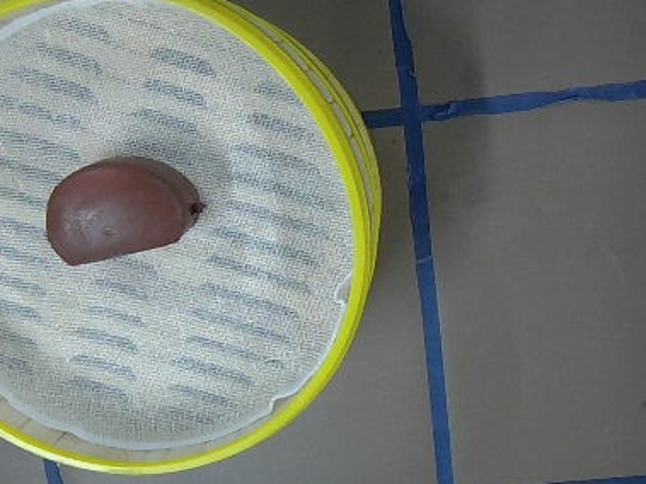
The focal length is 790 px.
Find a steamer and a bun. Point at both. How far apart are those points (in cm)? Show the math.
Steamer: pixel (357, 186), depth ≈ 33.6 cm
Bun: pixel (120, 212), depth ≈ 35.1 cm
Gap across the image ≈ 10.6 cm
Depth gap = 35.1 − 33.6 = 1.5 cm
Straight-line distance = √(gap across the image² + depth gap²) = √(10.6² + 1.5²) = 10.7 cm
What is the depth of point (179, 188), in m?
0.365
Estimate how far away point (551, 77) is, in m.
0.442
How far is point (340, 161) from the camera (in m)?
0.332
